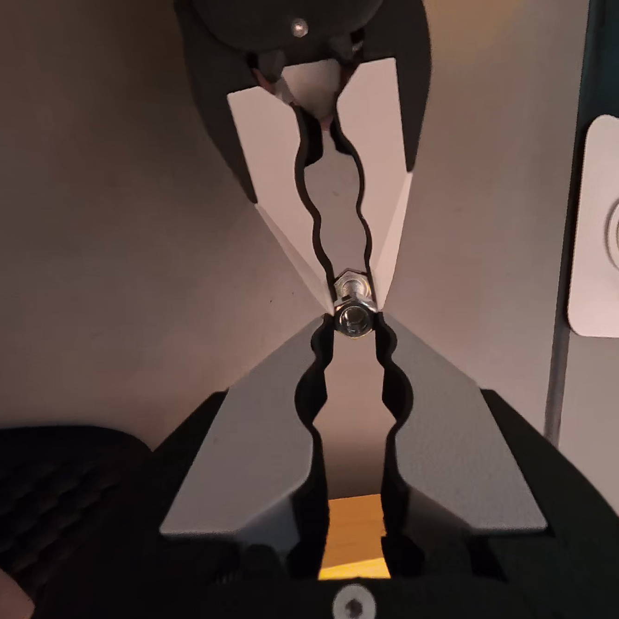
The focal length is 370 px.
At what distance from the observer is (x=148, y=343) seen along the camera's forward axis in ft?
0.89

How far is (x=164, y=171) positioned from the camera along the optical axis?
27.5 cm

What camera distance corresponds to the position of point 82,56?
10.42 inches

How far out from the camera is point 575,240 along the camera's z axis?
0.36 meters

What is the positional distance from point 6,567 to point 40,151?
9.79 inches

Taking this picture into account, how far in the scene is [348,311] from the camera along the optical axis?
0.484 ft

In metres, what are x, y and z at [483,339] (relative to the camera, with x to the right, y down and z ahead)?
(0.169, 0.030, 0.338)

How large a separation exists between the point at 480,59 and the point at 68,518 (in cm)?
46.7

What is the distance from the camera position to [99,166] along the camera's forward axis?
0.27 meters

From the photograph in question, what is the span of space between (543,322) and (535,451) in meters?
0.35

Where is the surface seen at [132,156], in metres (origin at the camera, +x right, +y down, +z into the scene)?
(-0.110, -0.095, 0.271)

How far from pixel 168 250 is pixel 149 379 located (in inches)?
3.50

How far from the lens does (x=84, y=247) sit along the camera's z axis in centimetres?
26.3

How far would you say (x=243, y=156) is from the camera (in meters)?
0.17

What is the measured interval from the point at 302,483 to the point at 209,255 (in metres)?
0.23

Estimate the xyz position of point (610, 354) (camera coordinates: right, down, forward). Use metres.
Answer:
(0.345, 0.051, 0.380)

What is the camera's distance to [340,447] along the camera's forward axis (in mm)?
304

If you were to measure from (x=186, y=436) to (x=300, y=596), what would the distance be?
0.150 ft
